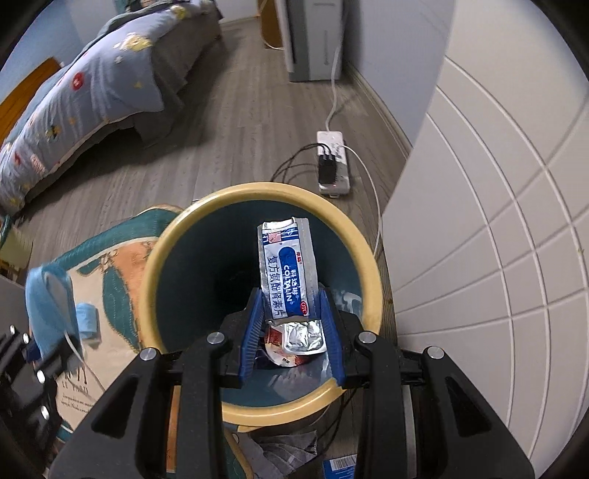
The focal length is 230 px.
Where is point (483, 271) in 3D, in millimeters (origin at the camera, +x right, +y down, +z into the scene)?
(189, 29, 162)

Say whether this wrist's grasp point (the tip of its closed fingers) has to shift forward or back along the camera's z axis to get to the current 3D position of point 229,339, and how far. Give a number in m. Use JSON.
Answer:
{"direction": "back", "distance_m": 0.052}

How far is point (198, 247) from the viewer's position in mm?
282

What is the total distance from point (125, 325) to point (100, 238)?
156 mm

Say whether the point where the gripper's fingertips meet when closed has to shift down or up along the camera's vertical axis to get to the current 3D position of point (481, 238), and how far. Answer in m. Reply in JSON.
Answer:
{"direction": "up", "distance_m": 0.039}

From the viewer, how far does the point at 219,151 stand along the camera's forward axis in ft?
2.202

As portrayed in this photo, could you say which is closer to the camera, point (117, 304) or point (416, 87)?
point (117, 304)

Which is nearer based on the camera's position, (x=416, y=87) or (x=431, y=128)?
(x=431, y=128)

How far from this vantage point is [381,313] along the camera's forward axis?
7.33 inches

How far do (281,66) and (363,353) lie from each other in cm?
129.7

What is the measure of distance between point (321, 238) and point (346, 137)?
20.23 inches

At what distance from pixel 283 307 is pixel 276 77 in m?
1.116

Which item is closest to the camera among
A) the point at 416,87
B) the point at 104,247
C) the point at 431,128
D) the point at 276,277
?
the point at 276,277

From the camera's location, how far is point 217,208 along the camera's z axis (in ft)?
0.859

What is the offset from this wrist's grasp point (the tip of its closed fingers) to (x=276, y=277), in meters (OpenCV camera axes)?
(-0.009, -0.018, -0.011)

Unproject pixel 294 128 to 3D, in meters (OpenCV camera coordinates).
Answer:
(0.010, -0.371, 0.682)

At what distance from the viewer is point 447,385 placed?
0.050 meters

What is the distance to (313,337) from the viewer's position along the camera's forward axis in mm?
326

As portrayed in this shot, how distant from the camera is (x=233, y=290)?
38.9 cm

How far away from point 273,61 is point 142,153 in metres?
0.856

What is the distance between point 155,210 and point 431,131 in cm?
40.6

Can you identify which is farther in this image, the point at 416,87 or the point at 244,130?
the point at 244,130

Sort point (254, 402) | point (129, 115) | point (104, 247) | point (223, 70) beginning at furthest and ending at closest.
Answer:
1. point (223, 70)
2. point (129, 115)
3. point (104, 247)
4. point (254, 402)

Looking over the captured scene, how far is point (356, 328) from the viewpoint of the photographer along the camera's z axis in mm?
85

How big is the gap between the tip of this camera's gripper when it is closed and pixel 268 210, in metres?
0.165

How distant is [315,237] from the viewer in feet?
0.926

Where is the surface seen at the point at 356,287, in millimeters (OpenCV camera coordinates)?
(67, 47, 224)
